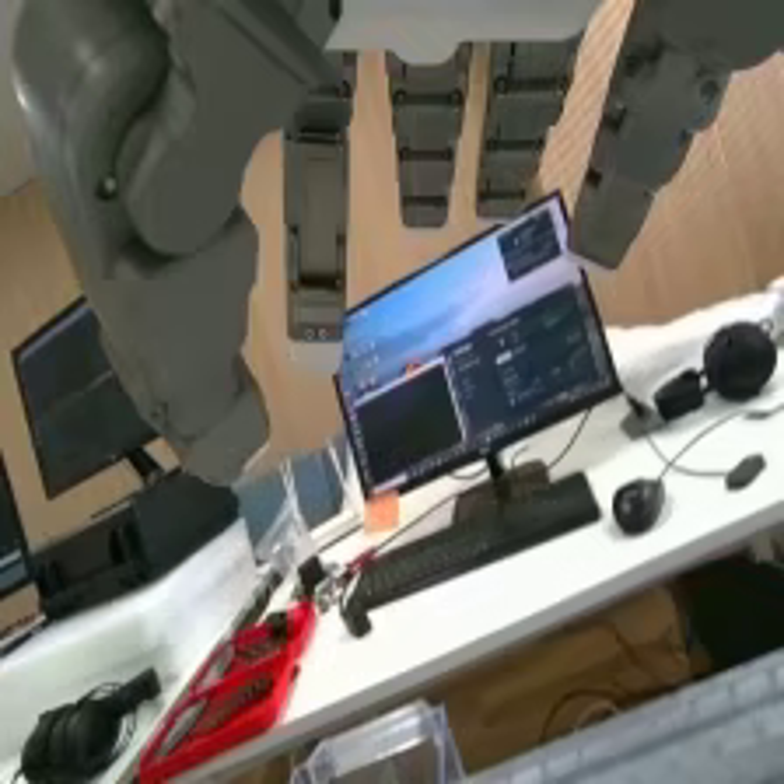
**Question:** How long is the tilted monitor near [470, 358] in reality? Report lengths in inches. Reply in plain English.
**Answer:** The estimated length of the tilted monitor near [470, 358] is 20.7 in.

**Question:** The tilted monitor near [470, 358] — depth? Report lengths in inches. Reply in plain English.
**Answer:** In camera coordinates, the tilted monitor near [470, 358] has a depth of 38.4 in.

